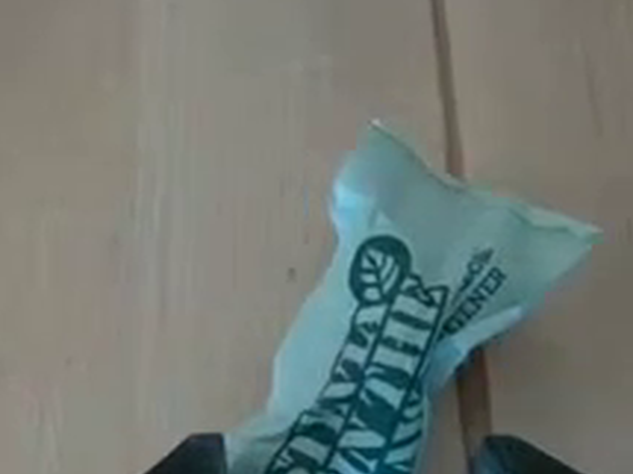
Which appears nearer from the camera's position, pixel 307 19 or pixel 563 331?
pixel 563 331

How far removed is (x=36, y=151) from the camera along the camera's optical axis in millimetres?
132

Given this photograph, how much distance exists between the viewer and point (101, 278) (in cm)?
12.4

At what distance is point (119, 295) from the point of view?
0.123m

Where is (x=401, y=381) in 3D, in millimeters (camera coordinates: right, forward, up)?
(9, 103, -16)

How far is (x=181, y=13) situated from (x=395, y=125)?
0.036m

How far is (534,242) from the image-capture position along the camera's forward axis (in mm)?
110

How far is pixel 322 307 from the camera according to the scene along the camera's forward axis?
107mm

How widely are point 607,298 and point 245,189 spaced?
0.048 meters

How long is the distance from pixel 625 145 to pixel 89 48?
7.5 centimetres

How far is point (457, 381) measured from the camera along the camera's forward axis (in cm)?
11.5

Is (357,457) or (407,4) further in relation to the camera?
(407,4)

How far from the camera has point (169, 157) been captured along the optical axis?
130mm

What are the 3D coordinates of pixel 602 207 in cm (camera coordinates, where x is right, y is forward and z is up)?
(3.6, 12.3, 0.4)

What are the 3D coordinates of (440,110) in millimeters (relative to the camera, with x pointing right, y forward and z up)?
(16, 130, 17)

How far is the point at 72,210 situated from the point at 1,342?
0.020 meters

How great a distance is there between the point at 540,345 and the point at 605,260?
0.014m

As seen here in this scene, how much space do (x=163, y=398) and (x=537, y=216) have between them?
5.0 cm

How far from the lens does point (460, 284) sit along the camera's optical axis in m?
0.107

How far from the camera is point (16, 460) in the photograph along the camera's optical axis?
0.376 ft

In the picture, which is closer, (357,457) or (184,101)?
(357,457)
